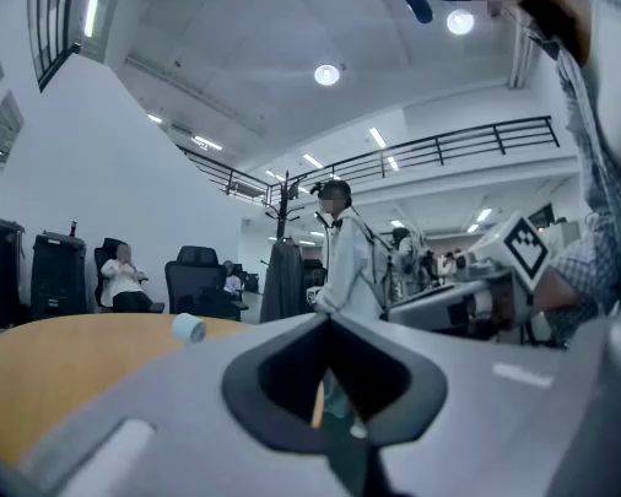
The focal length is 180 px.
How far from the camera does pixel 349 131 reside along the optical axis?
445.0 cm

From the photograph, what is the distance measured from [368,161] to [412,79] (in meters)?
2.019

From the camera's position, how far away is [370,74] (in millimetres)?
2717

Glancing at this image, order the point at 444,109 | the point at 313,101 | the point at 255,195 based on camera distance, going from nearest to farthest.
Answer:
the point at 444,109 → the point at 313,101 → the point at 255,195

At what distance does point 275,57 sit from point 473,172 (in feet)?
14.291

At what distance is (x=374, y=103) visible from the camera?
3.171 meters

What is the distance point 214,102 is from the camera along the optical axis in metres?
3.654

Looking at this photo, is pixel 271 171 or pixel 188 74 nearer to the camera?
pixel 188 74

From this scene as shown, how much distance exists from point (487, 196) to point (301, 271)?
3.776 m

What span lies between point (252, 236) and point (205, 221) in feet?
8.689

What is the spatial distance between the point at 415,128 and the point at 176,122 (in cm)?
644.0

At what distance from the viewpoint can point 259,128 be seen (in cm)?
454.6

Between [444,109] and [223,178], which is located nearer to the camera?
[444,109]

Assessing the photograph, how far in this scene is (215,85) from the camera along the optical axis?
10.463 feet

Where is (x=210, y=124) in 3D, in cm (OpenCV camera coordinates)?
(-301.9, -356.3, 436.7)

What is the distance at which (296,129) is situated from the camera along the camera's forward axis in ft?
14.493

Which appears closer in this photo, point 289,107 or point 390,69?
point 390,69

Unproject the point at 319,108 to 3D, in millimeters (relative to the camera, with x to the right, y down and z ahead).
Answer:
(197, -3375, 3714)

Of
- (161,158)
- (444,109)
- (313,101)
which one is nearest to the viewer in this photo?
(161,158)

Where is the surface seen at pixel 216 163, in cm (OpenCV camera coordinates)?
(-222.0, -192.2, 378.5)

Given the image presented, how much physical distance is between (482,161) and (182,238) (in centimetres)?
464.7

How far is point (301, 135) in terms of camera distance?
4.571m

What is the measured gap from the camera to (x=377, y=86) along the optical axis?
289.3cm
